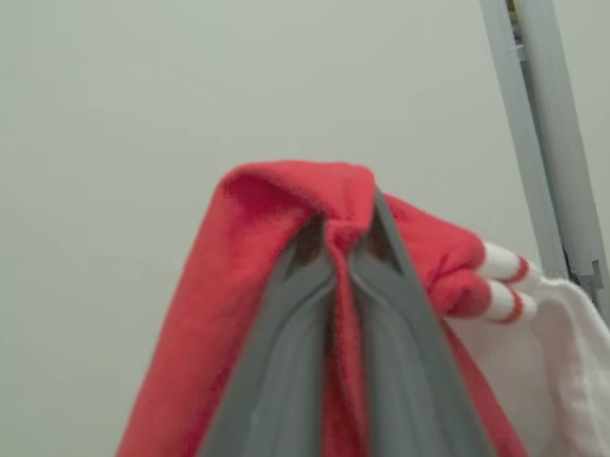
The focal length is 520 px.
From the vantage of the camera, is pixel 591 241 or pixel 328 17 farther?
pixel 591 241

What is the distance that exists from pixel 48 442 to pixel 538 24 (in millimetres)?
724

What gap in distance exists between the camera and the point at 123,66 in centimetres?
54.9

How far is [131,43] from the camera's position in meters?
0.545

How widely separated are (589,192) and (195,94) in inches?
18.44

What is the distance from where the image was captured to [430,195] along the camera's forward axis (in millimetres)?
574

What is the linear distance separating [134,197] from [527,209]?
0.442m

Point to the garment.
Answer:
(272, 209)

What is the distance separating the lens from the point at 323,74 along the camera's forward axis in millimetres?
554

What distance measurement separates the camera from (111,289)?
1.910 feet

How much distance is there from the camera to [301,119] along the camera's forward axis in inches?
22.05

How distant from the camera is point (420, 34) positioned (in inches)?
21.62

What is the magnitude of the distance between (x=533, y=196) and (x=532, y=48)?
6.78 inches

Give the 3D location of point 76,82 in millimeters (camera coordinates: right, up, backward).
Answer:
(-235, 152, -550)

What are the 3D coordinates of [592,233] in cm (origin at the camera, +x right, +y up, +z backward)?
(35.0, -0.6, -59.5)

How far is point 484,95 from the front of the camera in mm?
561
